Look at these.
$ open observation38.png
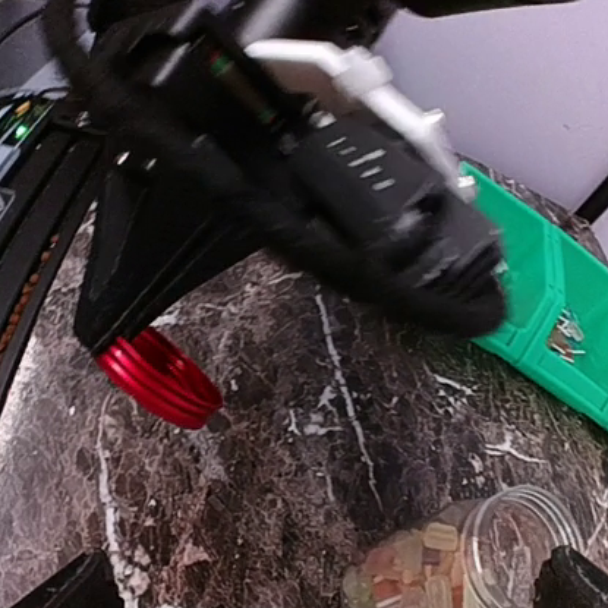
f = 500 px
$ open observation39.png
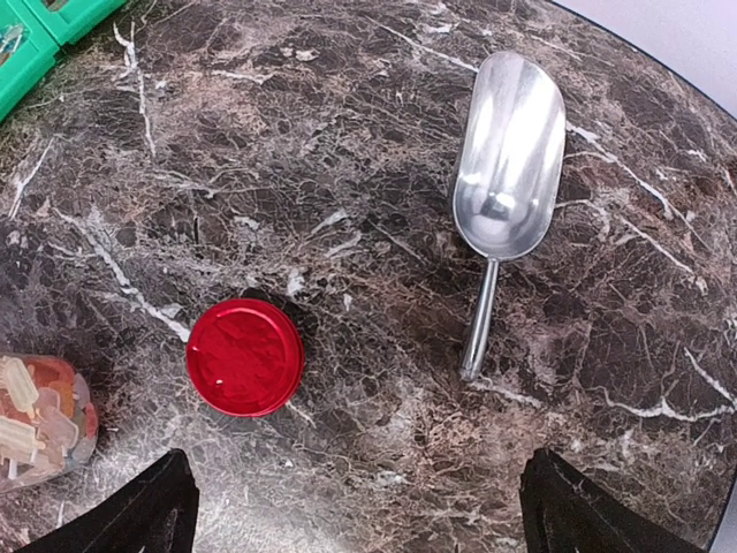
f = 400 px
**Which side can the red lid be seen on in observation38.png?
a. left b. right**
a

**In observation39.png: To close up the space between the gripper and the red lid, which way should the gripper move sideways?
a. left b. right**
a

